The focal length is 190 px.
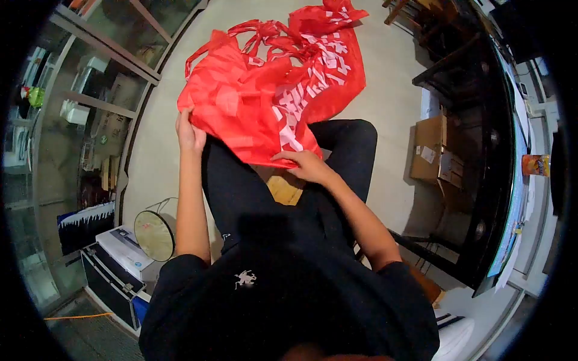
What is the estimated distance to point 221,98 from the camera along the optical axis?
381 mm

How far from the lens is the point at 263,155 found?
490 mm

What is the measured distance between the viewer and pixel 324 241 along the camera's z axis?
17.35 inches

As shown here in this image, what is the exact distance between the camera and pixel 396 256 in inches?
11.33

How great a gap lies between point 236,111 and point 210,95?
0.078 meters

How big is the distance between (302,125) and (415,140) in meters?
0.969

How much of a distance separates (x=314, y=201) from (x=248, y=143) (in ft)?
0.741

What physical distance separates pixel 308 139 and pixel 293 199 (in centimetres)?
19.3

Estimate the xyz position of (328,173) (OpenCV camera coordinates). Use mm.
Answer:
(107, -1, 442)

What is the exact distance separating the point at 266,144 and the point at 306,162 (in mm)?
111

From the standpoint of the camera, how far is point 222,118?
38.9 centimetres

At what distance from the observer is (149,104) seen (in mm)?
917

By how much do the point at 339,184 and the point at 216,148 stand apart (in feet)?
1.131

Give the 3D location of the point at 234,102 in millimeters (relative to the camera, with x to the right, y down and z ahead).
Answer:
(-111, -160, 385)

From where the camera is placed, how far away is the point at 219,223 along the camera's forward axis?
1.565 feet

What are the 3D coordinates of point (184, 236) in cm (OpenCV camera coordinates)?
(-19.8, 12.5, 31.7)

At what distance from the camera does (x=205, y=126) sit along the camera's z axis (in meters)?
0.401

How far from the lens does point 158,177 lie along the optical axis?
861 mm
